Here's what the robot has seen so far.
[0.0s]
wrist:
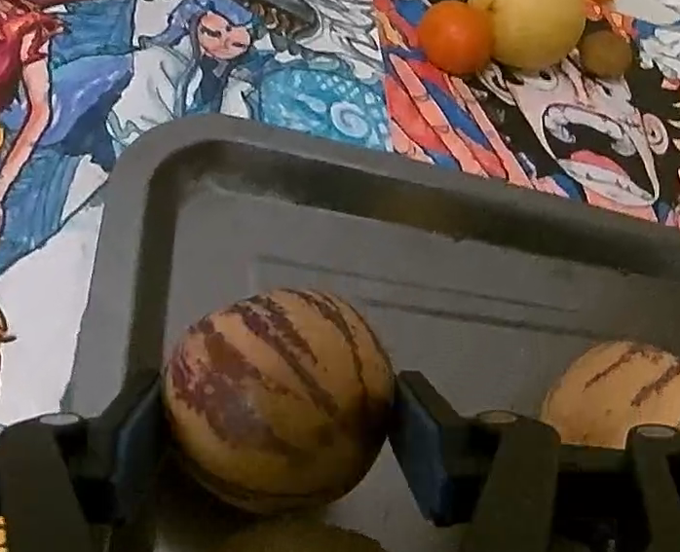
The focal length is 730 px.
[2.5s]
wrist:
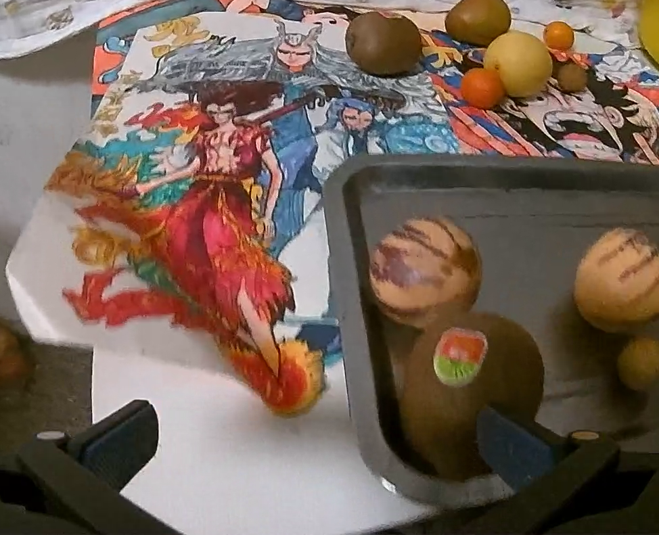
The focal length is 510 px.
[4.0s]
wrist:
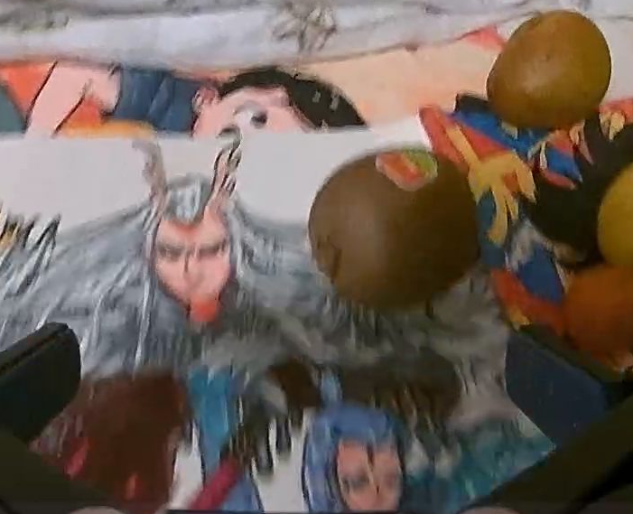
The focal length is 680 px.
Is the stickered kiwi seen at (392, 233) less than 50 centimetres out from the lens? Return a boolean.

True

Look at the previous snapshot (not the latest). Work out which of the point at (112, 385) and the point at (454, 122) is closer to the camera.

The point at (112, 385).

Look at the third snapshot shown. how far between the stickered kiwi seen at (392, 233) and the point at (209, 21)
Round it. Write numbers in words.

Fourteen centimetres.

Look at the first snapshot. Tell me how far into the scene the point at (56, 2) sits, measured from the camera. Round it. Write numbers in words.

Twenty-three centimetres.

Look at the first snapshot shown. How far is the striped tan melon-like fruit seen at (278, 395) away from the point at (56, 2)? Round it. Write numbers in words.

Seventeen centimetres.

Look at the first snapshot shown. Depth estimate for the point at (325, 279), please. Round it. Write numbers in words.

Twenty-two centimetres.

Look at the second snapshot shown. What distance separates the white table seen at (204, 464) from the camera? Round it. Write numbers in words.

Nineteen centimetres.

